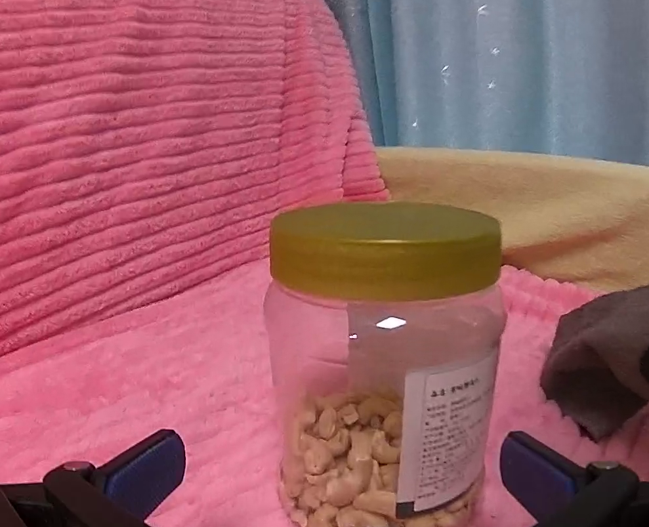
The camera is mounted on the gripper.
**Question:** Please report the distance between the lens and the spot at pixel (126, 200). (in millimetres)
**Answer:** about 459 mm

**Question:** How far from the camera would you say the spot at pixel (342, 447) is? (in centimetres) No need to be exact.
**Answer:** about 19 cm

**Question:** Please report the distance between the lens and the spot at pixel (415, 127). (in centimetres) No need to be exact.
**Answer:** about 77 cm

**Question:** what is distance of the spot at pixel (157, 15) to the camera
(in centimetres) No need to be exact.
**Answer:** about 47 cm

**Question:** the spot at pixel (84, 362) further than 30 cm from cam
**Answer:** yes

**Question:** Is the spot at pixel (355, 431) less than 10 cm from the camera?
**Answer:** no

